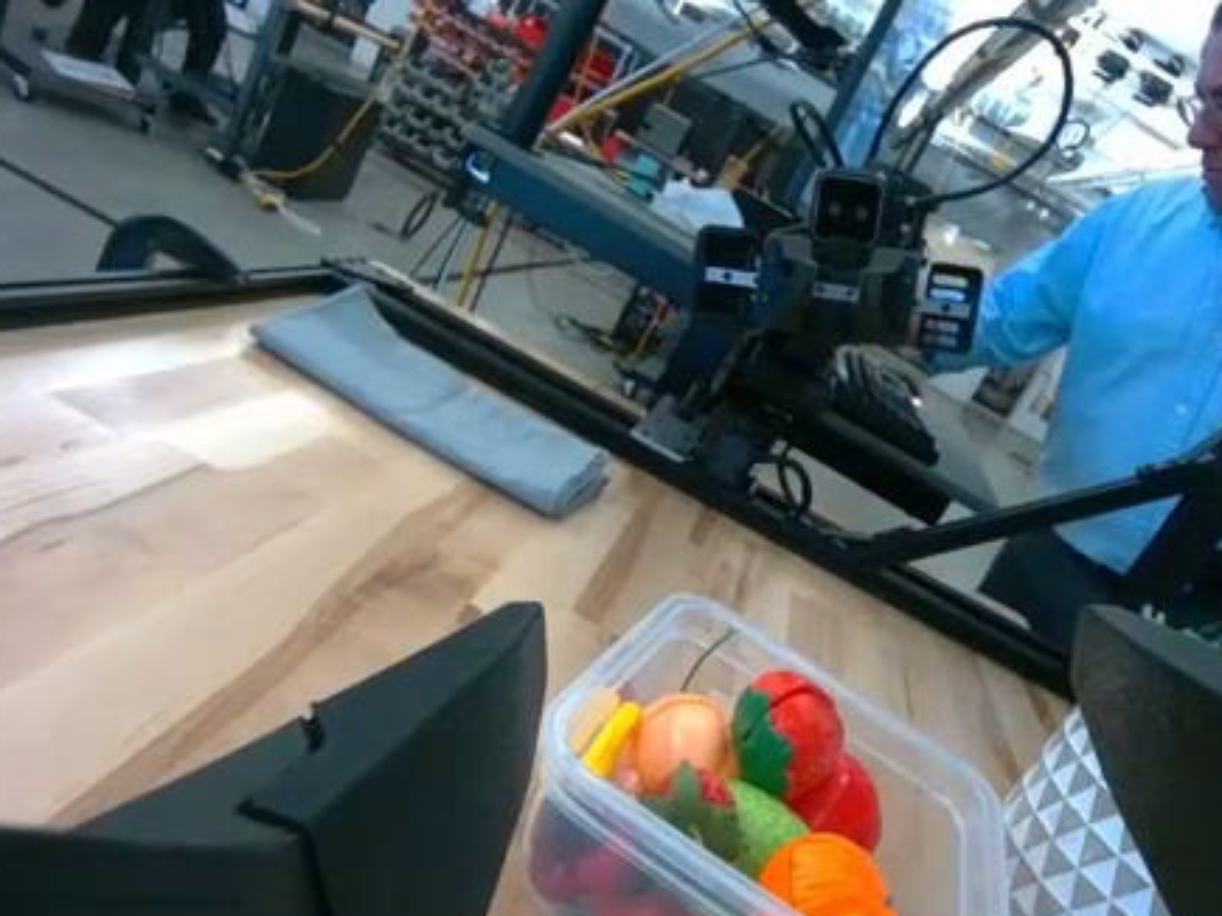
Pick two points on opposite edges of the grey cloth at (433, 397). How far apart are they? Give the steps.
Physical size: about 23.8 cm
Opposite edges: (300, 309), (589, 502)
Apparent size = sqrt((589 - 300)^2 + (502 - 309)^2) = 348 px
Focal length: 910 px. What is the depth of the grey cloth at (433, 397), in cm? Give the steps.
Depth = focal length * physical size / apparent size = 910 * 23.8 / 348 = 62.2 cm
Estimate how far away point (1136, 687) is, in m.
0.093
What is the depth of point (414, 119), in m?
3.742
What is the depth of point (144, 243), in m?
0.591
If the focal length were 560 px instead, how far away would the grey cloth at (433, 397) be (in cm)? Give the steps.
Depth = focal length * physical size / apparent size = 560 * 23.8 / 348 = 38.3 cm
